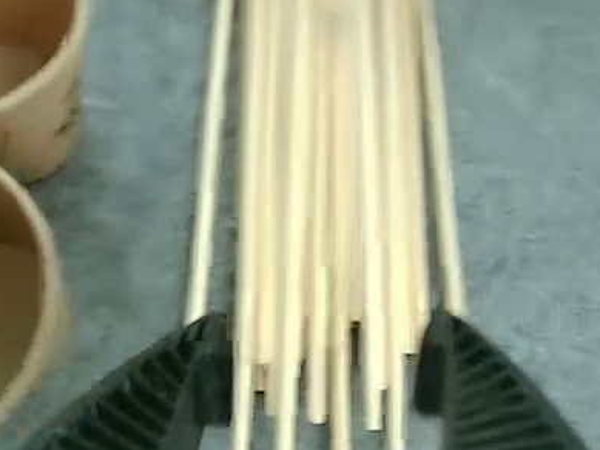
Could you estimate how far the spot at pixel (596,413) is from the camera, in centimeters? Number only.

25.2

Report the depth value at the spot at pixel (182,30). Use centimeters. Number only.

25.5

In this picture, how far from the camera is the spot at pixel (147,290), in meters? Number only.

0.233

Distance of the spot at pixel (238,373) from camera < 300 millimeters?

yep

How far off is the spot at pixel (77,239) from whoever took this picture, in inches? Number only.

9.2

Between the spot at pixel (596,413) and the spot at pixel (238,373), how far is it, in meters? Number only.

0.127

